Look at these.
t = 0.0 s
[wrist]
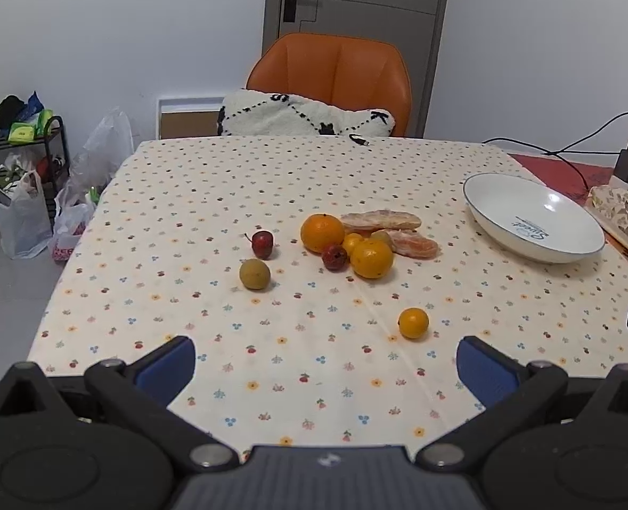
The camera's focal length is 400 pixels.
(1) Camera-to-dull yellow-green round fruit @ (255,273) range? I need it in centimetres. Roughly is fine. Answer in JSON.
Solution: {"estimate_cm": 35}
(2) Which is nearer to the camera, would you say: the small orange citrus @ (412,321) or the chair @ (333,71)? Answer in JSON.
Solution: {"estimate": "small orange citrus"}
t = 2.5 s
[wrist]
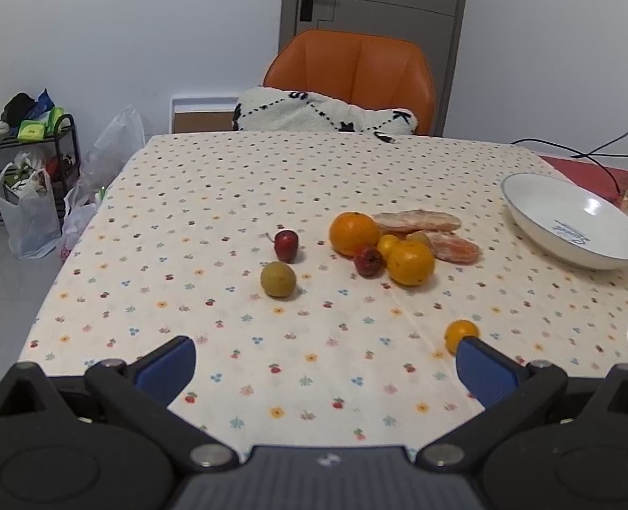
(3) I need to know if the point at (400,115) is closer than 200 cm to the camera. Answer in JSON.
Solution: {"estimate": true}
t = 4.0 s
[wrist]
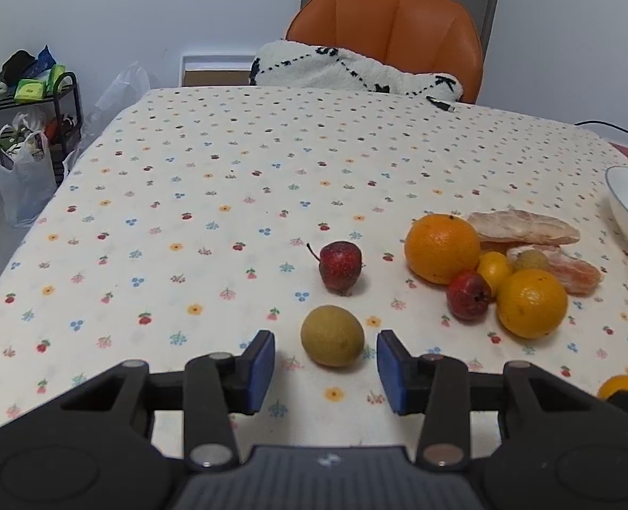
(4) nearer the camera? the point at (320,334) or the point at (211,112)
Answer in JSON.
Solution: {"estimate": "point at (320,334)"}
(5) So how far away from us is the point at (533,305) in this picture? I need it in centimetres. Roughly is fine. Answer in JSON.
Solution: {"estimate_cm": 18}
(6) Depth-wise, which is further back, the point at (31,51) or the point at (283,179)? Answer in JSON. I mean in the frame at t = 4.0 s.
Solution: {"estimate": "point at (31,51)"}
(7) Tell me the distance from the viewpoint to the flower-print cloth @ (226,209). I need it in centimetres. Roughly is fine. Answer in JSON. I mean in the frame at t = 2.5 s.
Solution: {"estimate_cm": 42}
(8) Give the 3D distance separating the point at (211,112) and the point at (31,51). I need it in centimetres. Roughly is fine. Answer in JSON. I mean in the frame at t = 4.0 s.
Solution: {"estimate_cm": 172}
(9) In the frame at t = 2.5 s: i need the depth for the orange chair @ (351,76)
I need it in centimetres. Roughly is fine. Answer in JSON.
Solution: {"estimate_cm": 107}
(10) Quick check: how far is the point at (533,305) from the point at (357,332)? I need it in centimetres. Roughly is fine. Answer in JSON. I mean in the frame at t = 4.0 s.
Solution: {"estimate_cm": 9}
